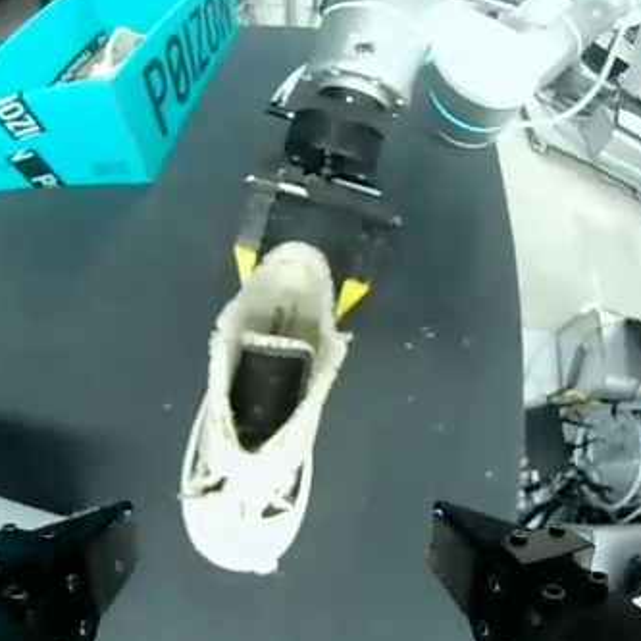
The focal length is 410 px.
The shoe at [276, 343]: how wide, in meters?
~0.073 meters
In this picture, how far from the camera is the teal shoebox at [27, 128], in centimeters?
~31.0 centimeters
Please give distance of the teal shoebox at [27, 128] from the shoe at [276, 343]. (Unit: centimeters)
~36.7 centimeters
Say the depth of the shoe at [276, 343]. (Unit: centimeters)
~26.3 centimeters
